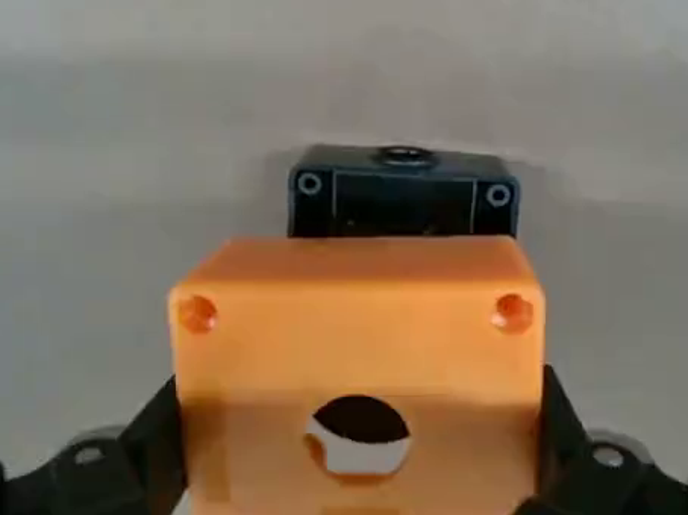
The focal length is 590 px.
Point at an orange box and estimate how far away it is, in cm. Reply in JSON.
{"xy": [361, 374], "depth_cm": 11.9}
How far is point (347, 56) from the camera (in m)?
0.20
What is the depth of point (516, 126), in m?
0.20
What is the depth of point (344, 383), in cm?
12.0
